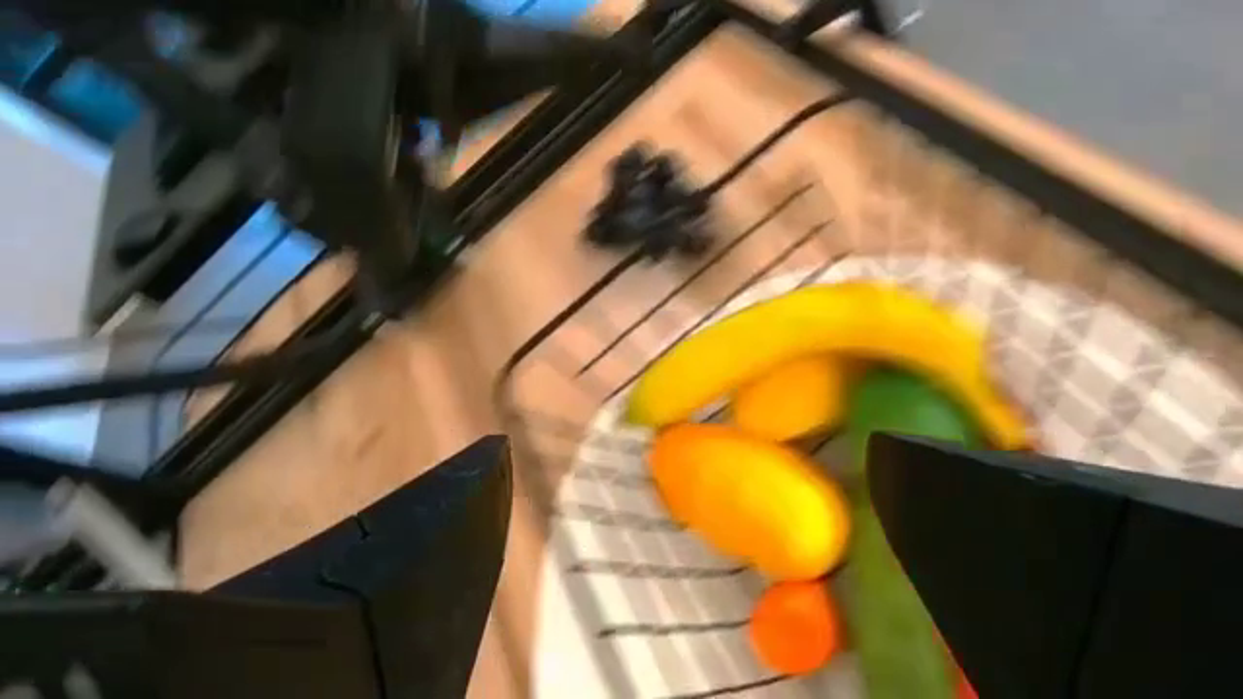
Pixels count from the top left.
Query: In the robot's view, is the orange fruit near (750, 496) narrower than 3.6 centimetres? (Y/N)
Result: N
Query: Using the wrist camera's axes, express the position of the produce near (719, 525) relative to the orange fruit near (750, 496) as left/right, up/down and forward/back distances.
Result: 1.4 centimetres to the left / 1.5 centimetres down / 0.3 centimetres forward
